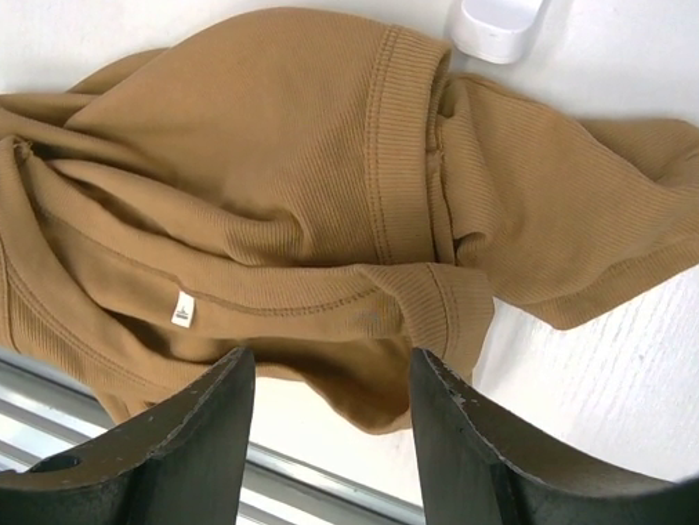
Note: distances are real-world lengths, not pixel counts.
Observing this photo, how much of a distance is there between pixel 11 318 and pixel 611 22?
29.3cm

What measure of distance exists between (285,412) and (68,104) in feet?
0.634

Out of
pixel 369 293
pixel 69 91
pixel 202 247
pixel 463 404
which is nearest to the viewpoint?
pixel 463 404

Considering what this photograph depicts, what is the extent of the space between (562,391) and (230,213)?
0.171 metres

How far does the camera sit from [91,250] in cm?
26.7

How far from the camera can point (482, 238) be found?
21.6 centimetres

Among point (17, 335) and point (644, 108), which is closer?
point (644, 108)

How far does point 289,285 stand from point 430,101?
9.0cm

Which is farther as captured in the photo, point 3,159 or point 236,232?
point 3,159

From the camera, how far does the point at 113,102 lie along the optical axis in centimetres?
25.8

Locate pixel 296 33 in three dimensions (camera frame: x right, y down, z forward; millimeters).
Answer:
(-22, -93, 223)

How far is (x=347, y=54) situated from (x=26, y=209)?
0.170 meters

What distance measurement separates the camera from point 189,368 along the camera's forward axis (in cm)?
26.0

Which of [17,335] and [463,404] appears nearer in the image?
[463,404]

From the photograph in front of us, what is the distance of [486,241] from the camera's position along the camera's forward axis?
21.5 centimetres

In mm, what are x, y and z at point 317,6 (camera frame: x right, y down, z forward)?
(-15, -115, 246)

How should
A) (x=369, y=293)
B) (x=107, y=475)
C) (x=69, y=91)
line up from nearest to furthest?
(x=107, y=475), (x=369, y=293), (x=69, y=91)

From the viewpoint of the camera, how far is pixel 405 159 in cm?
20.8

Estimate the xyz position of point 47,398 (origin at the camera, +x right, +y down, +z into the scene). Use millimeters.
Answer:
(-188, 85, 329)

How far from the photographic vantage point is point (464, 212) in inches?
8.33

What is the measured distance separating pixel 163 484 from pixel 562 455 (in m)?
0.056

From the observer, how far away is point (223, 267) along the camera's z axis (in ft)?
0.748

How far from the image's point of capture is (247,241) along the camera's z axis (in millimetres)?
219
